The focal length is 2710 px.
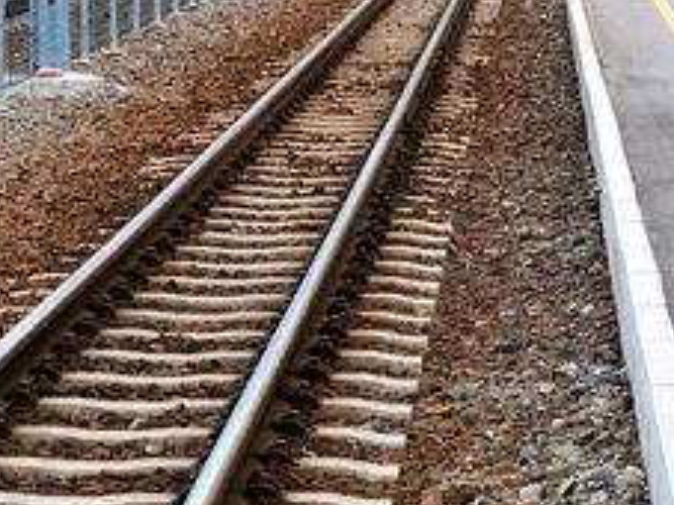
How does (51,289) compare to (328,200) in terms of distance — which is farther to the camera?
(328,200)

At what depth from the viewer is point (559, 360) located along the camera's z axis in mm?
10848

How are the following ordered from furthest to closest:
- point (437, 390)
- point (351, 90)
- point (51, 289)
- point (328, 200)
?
1. point (351, 90)
2. point (328, 200)
3. point (51, 289)
4. point (437, 390)

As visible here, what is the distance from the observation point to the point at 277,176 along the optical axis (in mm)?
16080

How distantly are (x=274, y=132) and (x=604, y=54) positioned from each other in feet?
17.0

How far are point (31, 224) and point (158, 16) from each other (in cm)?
1551

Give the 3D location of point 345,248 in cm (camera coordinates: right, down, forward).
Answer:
(4, -2, 1288)

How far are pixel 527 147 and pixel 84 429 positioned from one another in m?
8.79

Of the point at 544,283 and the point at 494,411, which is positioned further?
the point at 544,283

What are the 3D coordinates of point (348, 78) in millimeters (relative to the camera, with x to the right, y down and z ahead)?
(98, -1432, 22323)

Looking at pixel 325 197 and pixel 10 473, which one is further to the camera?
pixel 325 197

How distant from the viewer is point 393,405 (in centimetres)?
995

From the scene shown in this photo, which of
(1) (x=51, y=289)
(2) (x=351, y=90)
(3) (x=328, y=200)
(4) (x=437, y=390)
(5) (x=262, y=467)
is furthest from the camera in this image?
(2) (x=351, y=90)

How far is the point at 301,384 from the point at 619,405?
1167mm

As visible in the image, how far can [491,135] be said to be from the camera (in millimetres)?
18506

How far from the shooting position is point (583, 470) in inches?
354

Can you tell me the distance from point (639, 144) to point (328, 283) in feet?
16.0

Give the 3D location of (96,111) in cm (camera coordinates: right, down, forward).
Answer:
(-182, -107, 2053)

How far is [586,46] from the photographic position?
22.6 metres

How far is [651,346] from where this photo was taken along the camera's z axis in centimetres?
942

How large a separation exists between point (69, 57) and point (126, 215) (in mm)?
9078

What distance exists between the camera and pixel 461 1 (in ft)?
102

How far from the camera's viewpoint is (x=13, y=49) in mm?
26085
